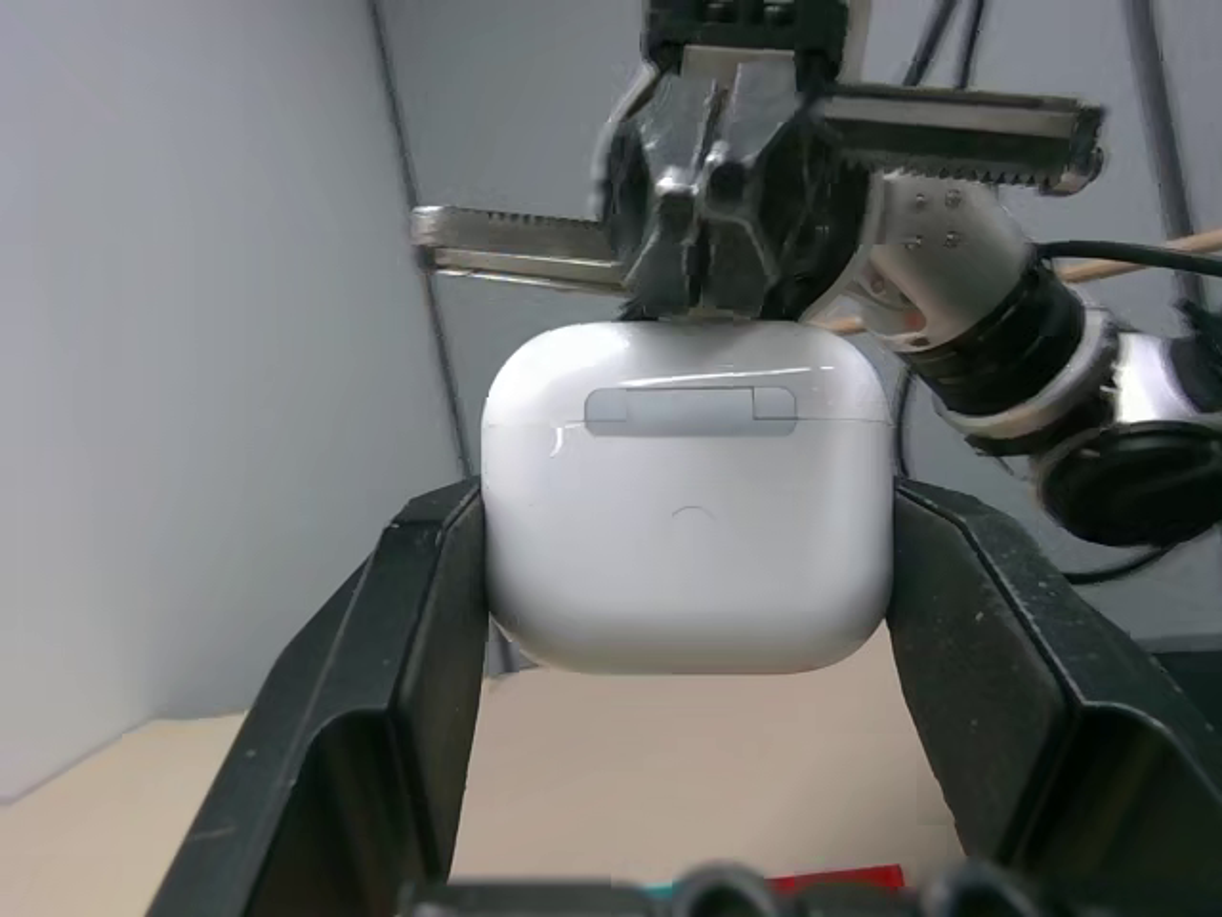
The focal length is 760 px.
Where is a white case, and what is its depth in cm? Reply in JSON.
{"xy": [688, 501], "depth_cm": 9.2}
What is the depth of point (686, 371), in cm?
9.5
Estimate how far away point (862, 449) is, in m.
0.092
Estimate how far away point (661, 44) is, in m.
0.112
